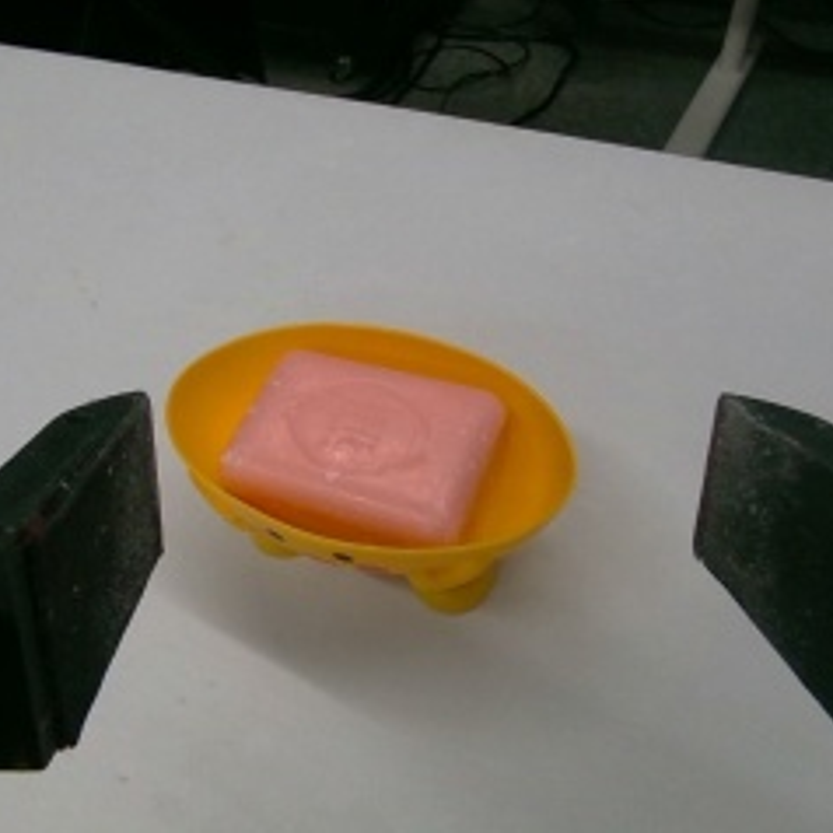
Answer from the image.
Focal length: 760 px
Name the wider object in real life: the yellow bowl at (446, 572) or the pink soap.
yellow bowl
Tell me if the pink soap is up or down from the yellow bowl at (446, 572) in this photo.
up
